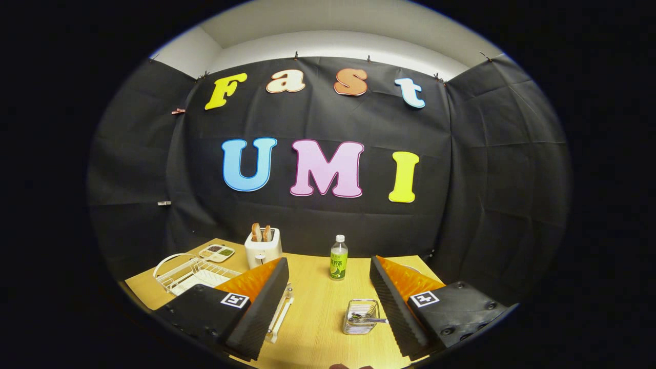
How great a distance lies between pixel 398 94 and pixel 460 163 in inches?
23.22

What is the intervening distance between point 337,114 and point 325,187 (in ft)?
1.41

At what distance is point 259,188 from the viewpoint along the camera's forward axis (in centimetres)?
77.3

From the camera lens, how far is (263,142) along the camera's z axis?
75.4 centimetres

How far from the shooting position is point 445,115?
79.4 centimetres

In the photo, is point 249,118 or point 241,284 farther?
point 249,118

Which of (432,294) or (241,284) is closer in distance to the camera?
(432,294)

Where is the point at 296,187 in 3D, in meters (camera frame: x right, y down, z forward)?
(-0.167, -0.023, 0.779)

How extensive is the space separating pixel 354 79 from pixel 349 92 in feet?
0.43

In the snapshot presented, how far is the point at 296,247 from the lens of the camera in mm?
802

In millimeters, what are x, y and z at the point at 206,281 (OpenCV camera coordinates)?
(-434, 353, 366)

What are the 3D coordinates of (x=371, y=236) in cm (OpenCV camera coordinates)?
(20.2, 26.0, 81.6)

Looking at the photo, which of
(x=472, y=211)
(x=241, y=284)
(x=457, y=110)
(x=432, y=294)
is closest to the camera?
(x=432, y=294)

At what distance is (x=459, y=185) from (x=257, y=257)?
106.0 cm

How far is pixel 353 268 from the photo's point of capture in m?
0.63

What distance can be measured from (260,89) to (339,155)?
65.9 centimetres

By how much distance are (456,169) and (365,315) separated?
3.145 ft

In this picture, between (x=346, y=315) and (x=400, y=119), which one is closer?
(x=346, y=315)

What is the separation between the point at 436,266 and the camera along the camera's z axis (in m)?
0.80

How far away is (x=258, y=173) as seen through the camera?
30.14 inches

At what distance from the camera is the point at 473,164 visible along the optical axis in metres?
0.67

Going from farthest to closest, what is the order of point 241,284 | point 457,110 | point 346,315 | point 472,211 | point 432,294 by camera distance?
point 457,110 > point 472,211 > point 346,315 > point 241,284 > point 432,294

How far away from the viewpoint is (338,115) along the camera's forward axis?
0.77 m
